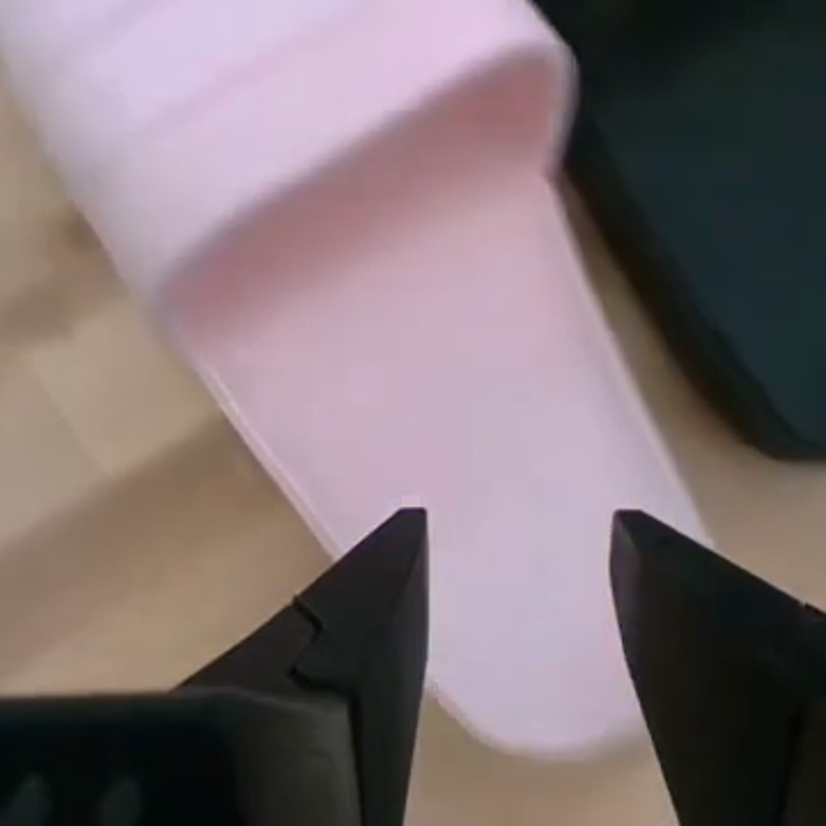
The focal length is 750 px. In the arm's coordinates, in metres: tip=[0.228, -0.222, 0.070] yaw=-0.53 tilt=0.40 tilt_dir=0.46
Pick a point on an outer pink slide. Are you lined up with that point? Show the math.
Outer pink slide: pixel (388, 345)
Where the gripper would land: (434, 492)
Error right in the image ≈ -0.012 m
Error up in the image ≈ 0.036 m
Image right, in the arm's axes = (cos(yaw), sin(yaw)) = (cos(-0.53), sin(-0.53)) = (0.863, -0.506)
Image up, in the arm's axes = (-sin(yaw), cos(yaw)) = (0.506, 0.863)
Move = error right × image right + error up × image up = -0.012 × (0.863, -0.506) + 0.036 × (0.506, 0.863) = (0.008, 0.037) m
New position = tip + move = (0.228, -0.222) + (0.008, 0.037) = (0.236, -0.185) m
Distance to move = √(0.008² + 0.037²) = 0.038 m
Lined up (within 0.02 m)? 0.038 ≥ 0.02, so no
